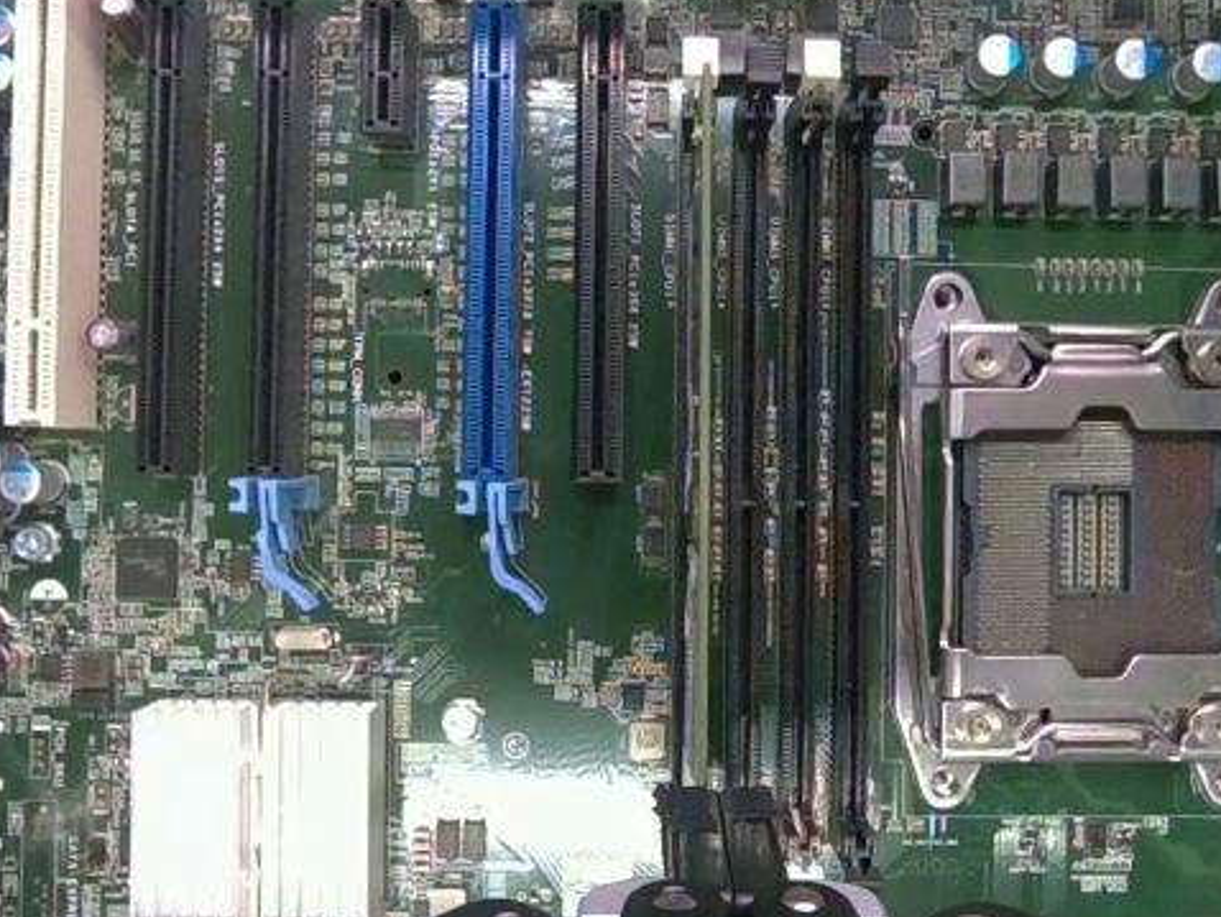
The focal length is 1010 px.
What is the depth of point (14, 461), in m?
0.191
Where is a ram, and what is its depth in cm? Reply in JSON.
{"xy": [696, 438], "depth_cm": 19.6}
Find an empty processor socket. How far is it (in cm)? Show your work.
Position in the image: (1099, 540)
Endpoints: (1104, 325), (1104, 757)
Size in pixels = 757 − 325 = 432 px
Physical size ≈ 8.4 cm
Distance from the camera = focal length × physical size / size in pixels = 1010 × 8.4 / 432 = 19.6 cm
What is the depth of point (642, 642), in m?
0.196
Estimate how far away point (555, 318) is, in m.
0.198
